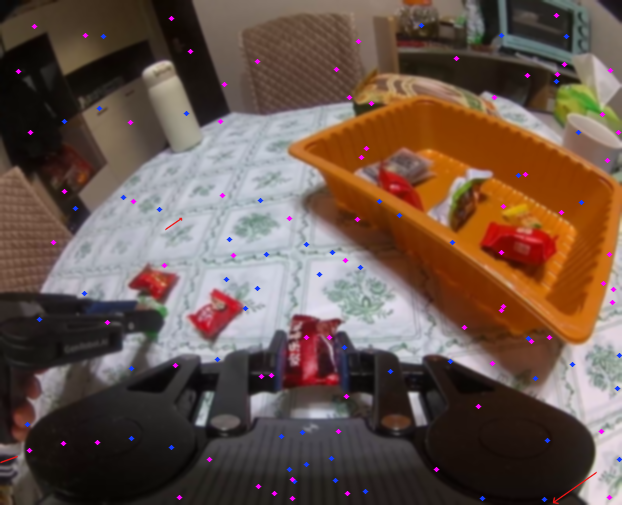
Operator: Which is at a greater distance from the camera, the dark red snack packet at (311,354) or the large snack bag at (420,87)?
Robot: large snack bag
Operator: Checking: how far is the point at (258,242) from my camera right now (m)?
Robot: 0.27
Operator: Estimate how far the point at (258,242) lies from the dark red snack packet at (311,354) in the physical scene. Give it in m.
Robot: 0.16
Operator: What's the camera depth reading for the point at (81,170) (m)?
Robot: 1.59
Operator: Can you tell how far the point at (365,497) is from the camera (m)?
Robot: 0.04
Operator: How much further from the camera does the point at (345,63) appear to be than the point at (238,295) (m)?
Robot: 0.61
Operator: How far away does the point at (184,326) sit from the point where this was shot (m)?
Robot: 0.23
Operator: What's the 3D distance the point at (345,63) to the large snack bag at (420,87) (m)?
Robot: 0.64
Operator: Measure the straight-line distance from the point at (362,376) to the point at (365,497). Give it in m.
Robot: 0.06
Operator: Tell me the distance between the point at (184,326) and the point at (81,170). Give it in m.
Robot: 2.25
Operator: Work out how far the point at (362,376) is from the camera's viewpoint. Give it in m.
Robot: 0.09
